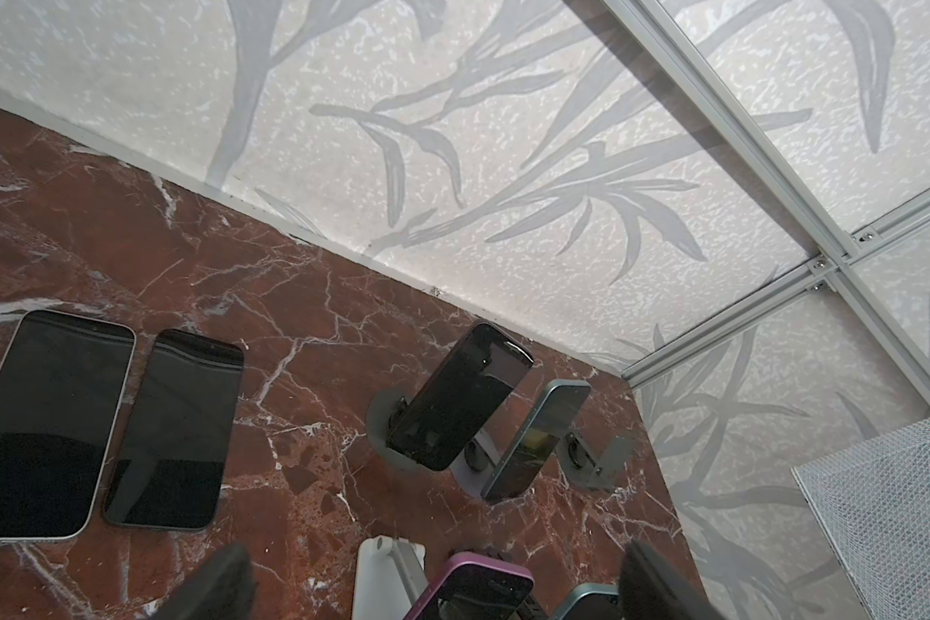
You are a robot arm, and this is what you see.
How much left-right adjustment before the fingers are lined up with the purple-edged phone at <477, 591>?
Answer:
1.1 in to the right, roughly.
Please report the up or down distance, in the wrist camera image, between the gripper's pointing line and the purple-edged phone at <477, 591>.
Answer:
Go 7.7 in down.
Along the gripper's pointing direction, would the purple-edged phone at <477, 591> lie beyond a 9 in advance? Return a boolean.
Answer:
false
